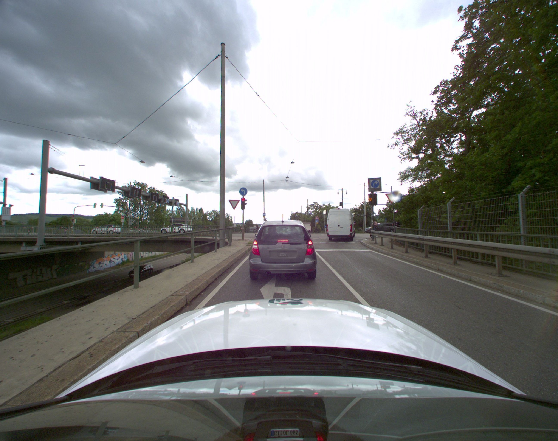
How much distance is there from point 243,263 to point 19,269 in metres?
37.8

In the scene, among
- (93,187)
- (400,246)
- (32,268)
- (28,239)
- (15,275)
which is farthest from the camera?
(32,268)

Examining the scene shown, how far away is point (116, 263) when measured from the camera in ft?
142

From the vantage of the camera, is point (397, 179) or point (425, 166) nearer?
point (425, 166)

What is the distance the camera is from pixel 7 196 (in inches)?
1536

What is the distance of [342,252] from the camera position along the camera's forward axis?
10.1 m

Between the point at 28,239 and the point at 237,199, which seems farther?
the point at 28,239

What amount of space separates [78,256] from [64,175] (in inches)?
946

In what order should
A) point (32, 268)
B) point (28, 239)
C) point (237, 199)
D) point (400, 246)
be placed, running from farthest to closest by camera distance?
point (32, 268) → point (28, 239) → point (237, 199) → point (400, 246)

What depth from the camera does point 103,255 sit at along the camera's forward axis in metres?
39.3

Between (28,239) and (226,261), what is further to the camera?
(28,239)

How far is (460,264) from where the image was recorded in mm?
6403

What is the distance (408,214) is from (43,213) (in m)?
27.9

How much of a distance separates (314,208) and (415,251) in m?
63.6

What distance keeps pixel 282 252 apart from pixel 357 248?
7.79m

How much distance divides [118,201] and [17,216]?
31.5 metres

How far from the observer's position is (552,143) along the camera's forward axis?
6715 mm

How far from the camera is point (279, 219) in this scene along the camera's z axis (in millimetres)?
6280

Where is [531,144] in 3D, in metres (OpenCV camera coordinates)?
(9.08, -2.68, 7.62)

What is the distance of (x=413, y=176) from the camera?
60.8 ft

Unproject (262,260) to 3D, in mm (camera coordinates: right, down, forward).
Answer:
(-501, 1002, 5164)

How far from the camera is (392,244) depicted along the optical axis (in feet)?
40.1

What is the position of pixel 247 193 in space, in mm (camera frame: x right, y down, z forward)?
(-2682, -1925, 15629)
